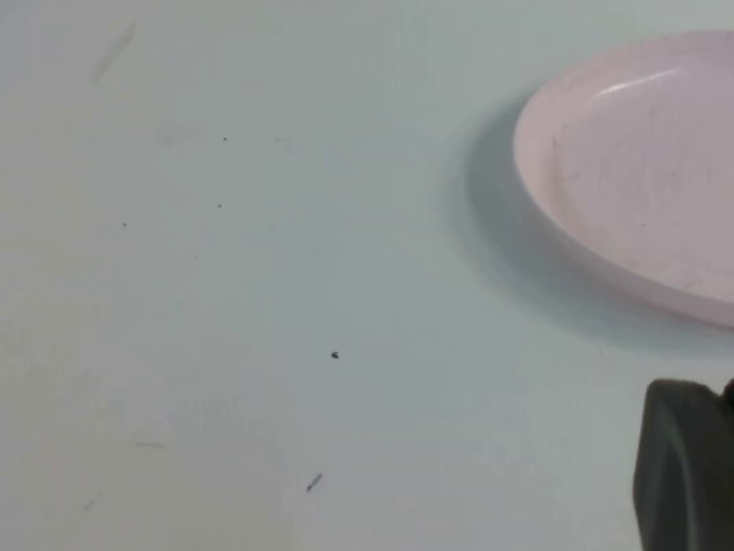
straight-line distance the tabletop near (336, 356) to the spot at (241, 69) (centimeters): 22.1
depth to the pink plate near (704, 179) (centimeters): 33.8
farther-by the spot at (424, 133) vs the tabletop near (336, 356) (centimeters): 9.8
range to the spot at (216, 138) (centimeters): 40.7
